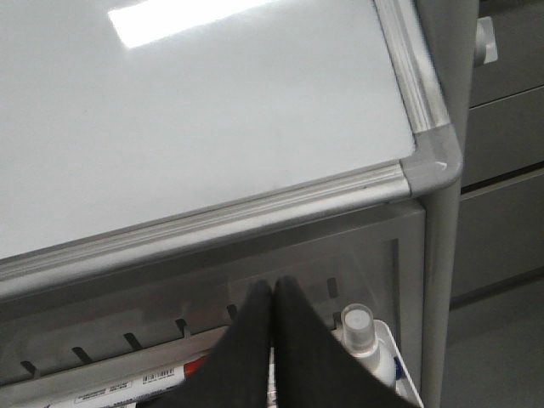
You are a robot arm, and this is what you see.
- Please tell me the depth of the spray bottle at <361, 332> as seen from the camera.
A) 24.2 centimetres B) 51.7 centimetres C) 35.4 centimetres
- A) 24.2 centimetres
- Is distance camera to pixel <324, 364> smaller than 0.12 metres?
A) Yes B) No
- A) Yes
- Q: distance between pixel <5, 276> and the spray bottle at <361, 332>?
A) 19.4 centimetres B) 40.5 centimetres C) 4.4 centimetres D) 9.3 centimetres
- A) 19.4 centimetres
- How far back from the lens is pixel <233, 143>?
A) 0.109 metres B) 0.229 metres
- B) 0.229 metres
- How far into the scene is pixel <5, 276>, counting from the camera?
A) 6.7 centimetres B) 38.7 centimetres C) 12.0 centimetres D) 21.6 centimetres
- D) 21.6 centimetres
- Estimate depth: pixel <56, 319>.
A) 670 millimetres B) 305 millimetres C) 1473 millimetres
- B) 305 millimetres
